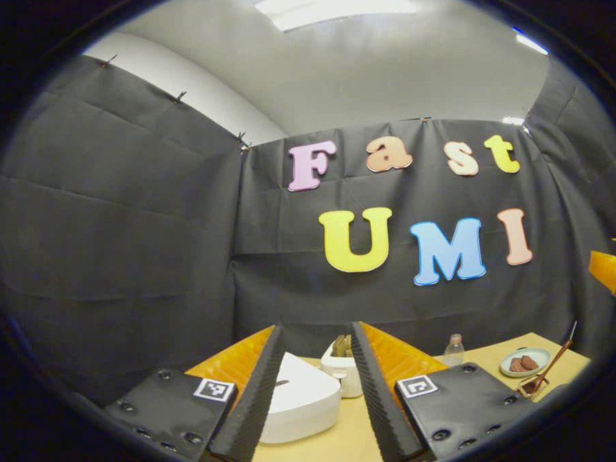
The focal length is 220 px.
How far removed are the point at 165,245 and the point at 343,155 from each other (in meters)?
1.114

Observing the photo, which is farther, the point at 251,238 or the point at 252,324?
the point at 251,238

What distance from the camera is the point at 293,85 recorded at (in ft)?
6.968

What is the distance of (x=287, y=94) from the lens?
7.548 feet

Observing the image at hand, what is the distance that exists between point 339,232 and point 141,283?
977 millimetres

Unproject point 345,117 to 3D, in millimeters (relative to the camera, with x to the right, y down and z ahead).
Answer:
(511, -1791, 2616)

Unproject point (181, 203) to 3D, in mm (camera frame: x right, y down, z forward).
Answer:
(-663, -166, 996)

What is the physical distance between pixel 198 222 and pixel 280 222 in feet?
1.531

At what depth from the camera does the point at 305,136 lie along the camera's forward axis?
137.3cm

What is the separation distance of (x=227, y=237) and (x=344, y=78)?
229.1cm

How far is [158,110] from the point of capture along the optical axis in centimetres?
79.0

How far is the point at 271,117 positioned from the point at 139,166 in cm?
264.2

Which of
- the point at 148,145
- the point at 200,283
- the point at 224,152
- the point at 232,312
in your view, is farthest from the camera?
the point at 224,152

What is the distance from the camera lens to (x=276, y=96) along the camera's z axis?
2368mm

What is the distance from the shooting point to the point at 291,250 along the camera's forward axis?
115.6cm

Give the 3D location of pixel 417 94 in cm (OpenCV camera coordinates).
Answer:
(123.8, -177.8, 178.4)

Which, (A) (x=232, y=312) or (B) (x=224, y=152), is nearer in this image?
(A) (x=232, y=312)

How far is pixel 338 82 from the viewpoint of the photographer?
1.977m

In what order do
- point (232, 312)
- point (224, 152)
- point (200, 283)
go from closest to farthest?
point (200, 283), point (232, 312), point (224, 152)

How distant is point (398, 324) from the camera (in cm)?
84.5

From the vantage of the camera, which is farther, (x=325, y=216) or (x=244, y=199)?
(x=244, y=199)

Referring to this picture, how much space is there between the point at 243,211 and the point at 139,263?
0.777 m

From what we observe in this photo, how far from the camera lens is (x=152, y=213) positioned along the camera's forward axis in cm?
81.9
